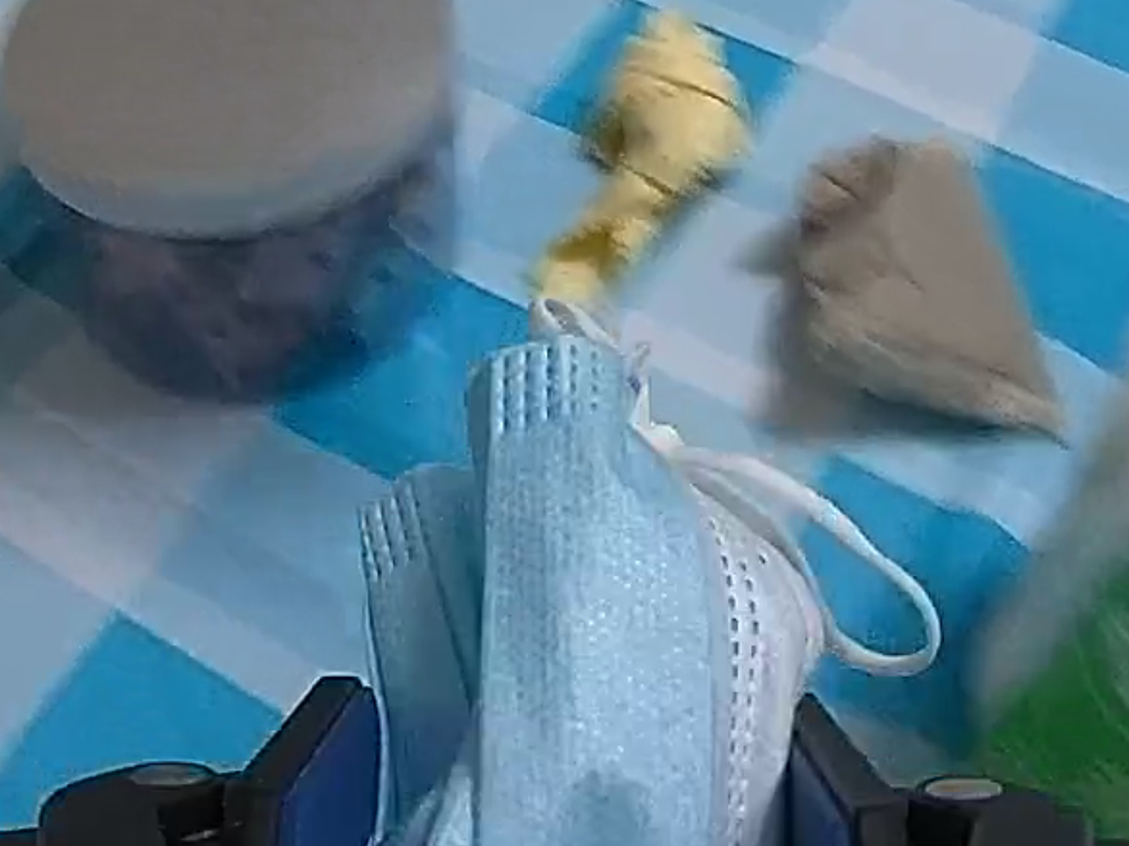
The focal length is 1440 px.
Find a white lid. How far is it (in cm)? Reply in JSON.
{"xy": [230, 60], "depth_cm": 27.7}
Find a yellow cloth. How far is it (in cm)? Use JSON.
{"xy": [669, 130], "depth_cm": 33.7}
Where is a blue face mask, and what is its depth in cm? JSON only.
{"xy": [594, 609], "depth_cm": 13.6}
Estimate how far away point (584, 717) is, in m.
0.130
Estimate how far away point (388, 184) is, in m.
0.281
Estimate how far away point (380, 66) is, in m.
0.278
